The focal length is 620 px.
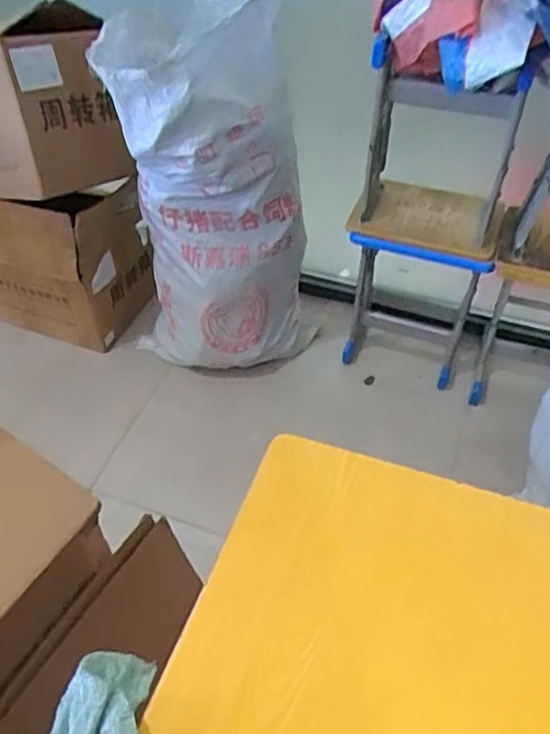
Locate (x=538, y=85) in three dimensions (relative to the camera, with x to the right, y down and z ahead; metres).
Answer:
(0.440, -0.469, 1.065)

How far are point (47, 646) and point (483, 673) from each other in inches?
19.67

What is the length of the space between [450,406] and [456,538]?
1.095m

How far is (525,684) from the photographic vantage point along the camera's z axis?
46.0 cm

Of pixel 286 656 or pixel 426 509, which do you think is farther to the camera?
pixel 426 509

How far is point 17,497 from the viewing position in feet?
2.311

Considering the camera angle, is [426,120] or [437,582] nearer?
[437,582]

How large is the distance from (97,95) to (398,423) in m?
1.030

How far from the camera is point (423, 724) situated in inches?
17.74

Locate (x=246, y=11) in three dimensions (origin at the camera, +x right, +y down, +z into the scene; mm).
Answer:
(-52, -645, 1158)

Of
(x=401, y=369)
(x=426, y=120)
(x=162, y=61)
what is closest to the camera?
(x=162, y=61)

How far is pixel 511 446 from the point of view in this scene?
1.596 m

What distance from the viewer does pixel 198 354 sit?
1.603 meters

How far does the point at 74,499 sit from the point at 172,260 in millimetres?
878

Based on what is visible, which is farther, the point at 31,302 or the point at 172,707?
the point at 31,302

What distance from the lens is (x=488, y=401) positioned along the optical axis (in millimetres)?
1585

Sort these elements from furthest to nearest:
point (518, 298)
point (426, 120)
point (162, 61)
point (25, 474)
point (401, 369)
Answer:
point (401, 369) > point (518, 298) > point (426, 120) > point (162, 61) > point (25, 474)

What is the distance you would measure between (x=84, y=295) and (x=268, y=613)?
4.049 ft

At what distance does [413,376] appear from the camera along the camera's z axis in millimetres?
1591

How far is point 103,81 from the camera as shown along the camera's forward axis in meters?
1.165

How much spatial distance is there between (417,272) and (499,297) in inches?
12.58

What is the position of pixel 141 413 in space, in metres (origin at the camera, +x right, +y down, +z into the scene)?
(-0.347, 0.122, 1.603)

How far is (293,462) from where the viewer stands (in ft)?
1.977
